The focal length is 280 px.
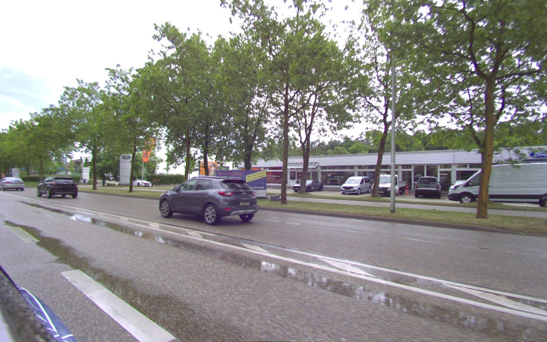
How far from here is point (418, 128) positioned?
1988 centimetres

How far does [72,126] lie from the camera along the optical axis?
105 ft

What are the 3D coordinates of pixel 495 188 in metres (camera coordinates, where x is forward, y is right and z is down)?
(16.24, 12.95, 1.02)

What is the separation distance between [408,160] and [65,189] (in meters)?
30.9

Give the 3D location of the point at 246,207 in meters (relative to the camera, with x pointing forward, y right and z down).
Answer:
(7.61, -0.62, 0.97)

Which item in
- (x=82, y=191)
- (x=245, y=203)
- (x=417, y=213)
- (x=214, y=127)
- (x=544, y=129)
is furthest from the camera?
(x=214, y=127)

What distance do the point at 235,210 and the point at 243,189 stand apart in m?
0.63

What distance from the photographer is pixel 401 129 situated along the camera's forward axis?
811 inches

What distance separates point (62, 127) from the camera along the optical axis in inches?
1262

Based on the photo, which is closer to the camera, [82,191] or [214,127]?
[82,191]

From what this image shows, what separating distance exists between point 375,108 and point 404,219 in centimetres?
1308

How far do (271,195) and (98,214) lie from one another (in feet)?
25.3

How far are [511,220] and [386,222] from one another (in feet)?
13.2

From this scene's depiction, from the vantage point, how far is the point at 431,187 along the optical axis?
24.1 metres

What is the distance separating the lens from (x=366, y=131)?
22.4 metres

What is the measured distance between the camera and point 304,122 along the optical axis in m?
21.9

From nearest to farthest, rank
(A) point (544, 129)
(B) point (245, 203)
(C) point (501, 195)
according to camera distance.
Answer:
(B) point (245, 203), (A) point (544, 129), (C) point (501, 195)

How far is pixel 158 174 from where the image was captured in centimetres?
6119

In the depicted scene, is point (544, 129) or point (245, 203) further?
point (544, 129)

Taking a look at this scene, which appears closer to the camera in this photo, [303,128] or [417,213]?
[417,213]

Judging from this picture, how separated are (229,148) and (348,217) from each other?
22419mm

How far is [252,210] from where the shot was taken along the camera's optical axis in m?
7.77

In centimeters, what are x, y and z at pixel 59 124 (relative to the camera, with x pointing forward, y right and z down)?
(3114, -2303, -483)
